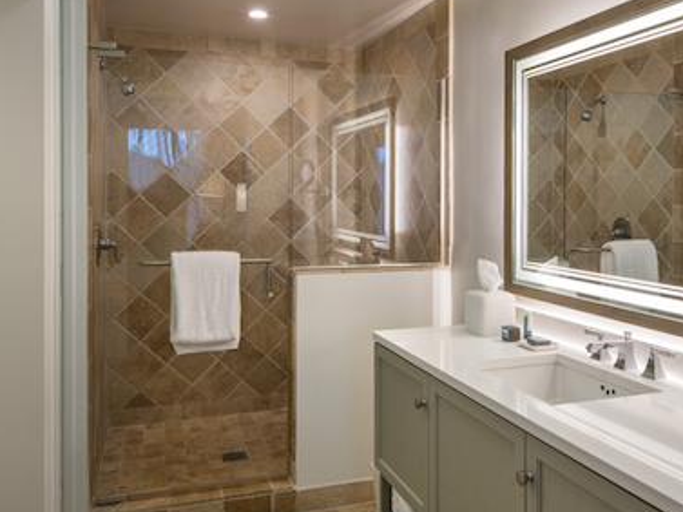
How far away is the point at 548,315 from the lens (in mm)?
2319

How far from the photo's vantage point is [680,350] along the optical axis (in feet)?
5.70

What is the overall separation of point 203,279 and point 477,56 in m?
1.49

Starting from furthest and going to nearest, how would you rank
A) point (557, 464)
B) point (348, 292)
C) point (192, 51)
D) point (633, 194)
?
point (192, 51), point (348, 292), point (633, 194), point (557, 464)

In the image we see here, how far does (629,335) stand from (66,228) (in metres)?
1.93

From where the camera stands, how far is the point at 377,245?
308 centimetres

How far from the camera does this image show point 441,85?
10.0 ft

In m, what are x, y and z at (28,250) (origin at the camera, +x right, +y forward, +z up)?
(-0.68, 1.55, 0.01)

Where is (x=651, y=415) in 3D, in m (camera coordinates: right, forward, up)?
(0.70, 1.51, -0.36)

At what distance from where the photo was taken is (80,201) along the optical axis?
256 centimetres

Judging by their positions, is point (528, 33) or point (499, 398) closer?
point (499, 398)

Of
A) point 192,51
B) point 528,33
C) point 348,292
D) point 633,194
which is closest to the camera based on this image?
point 633,194

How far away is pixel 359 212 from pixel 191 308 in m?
0.83

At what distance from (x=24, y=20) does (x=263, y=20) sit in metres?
2.33

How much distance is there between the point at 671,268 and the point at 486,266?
29.8 inches

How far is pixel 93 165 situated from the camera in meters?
2.70

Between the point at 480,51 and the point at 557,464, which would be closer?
the point at 557,464

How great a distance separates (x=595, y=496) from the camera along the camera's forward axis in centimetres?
130

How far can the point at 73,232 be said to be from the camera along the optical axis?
8.31 feet

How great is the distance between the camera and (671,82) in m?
1.76

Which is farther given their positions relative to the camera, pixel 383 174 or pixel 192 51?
pixel 192 51

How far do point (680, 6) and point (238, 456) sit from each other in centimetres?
257

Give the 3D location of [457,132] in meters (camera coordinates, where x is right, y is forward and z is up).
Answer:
(0.51, 2.98, 0.55)
